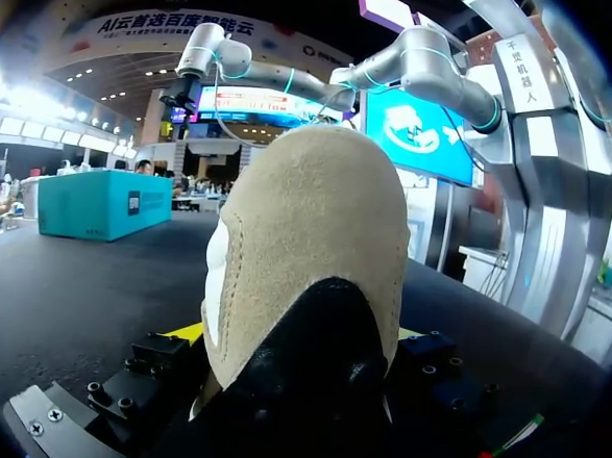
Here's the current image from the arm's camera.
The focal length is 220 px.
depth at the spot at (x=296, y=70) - 60.6 cm
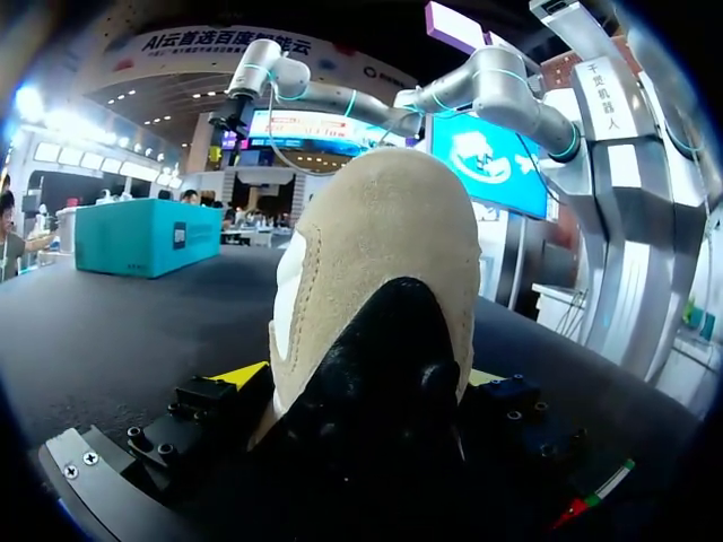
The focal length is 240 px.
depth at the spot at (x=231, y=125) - 43.6 cm
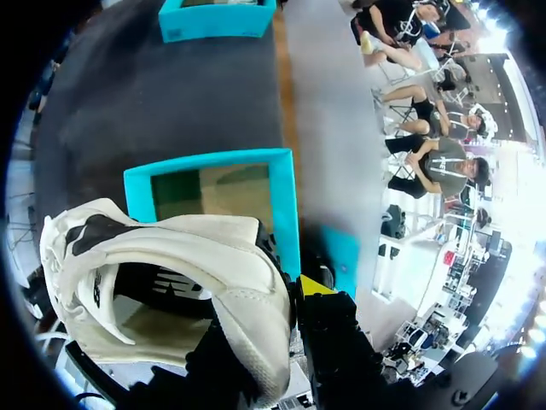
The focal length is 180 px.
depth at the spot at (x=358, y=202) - 77.8 cm
